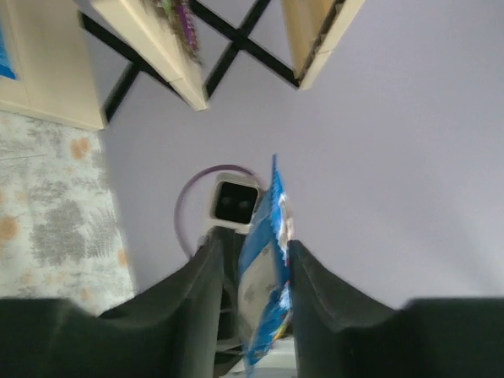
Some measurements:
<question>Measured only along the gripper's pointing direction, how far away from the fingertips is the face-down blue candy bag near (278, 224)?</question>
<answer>9 mm</answer>
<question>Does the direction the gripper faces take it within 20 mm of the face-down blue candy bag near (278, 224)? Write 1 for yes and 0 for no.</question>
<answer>1</answer>
